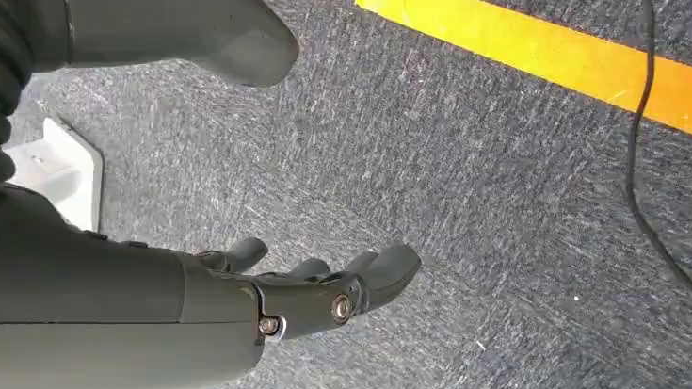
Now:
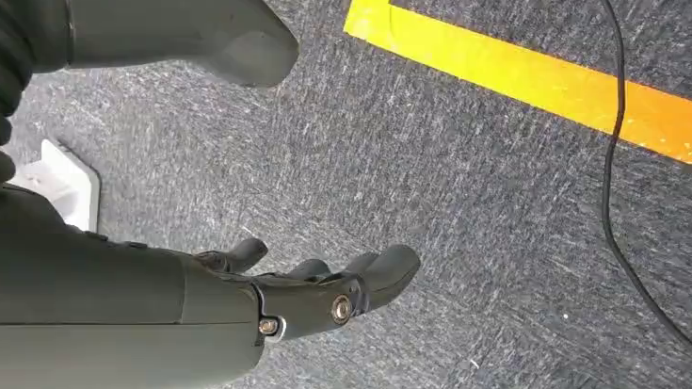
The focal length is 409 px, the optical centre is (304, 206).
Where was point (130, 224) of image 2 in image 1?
[133, 204]
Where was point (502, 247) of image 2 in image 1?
[513, 227]
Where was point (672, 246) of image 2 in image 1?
[691, 227]
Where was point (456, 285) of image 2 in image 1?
[464, 267]
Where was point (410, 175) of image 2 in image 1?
[421, 154]
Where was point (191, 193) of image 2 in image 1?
[195, 172]
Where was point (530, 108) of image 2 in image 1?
[547, 84]
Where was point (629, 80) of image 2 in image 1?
[655, 54]
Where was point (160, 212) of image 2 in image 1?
[164, 192]
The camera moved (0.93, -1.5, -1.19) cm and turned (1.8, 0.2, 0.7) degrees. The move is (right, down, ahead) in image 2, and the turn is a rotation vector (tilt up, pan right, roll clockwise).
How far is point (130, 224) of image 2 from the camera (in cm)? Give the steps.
In image 1: (133, 204)
Lens distortion: small
Corrected for the turn = (133, 204) rotated by (-1.8, -0.2, -0.7) degrees = (131, 219)
Disparity in y = 219 − 224 = -5 px, too small to triangulate
Depth ≈ 120.0 cm
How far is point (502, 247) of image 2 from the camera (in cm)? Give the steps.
In image 1: (513, 227)
Lens distortion: small
Corrected for the turn = (513, 227) rotated by (-1.8, -0.2, -0.7) degrees = (512, 237)
Disparity in x = 512 − 502 = 10 px
Pixels from centre = 512 − 304 = 208 px
Depth = (focal length × move right − pixels from centre × move ahead) ÷ disparity = (409 × 0.93 − 208 × (-1.19)) ÷ 10 = (380.37 − (-247.52)) ÷ 10 = 627.89 ÷ 10 = 62.8 cm
